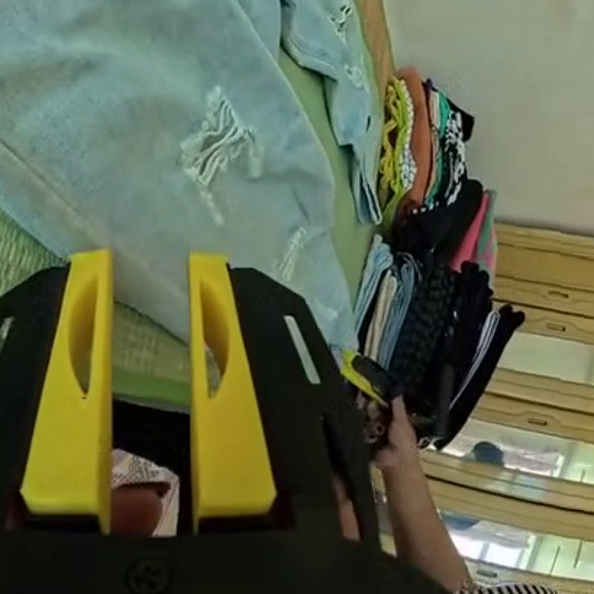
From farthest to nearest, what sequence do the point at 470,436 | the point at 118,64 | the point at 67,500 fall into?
the point at 470,436 → the point at 118,64 → the point at 67,500

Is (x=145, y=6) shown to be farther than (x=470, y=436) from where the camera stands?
No

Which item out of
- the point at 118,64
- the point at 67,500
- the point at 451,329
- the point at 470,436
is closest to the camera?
the point at 67,500

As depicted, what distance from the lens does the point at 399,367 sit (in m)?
0.801

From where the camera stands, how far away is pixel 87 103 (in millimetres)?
146

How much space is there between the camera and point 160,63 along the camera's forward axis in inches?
7.25

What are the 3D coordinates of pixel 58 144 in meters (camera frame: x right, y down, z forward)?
(-0.092, -0.062, 0.135)

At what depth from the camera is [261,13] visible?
27.1cm

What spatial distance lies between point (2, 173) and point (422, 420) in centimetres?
80.3

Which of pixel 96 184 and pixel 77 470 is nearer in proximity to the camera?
pixel 77 470

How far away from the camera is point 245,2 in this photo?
248mm

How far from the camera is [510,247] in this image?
1547mm

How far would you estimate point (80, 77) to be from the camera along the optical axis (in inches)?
5.46

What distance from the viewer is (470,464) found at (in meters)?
1.532

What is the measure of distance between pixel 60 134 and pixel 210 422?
0.434 feet

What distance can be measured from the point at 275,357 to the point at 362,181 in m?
0.626

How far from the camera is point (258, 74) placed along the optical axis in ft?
0.850

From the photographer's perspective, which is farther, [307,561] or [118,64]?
[118,64]

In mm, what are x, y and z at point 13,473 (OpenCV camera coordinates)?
(-46, 32, 55)

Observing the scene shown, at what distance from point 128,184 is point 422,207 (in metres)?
0.791

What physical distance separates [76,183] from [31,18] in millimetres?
74

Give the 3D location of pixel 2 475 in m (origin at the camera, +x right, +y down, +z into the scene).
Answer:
(-0.048, 0.033, 0.053)

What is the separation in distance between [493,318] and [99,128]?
32.98 inches
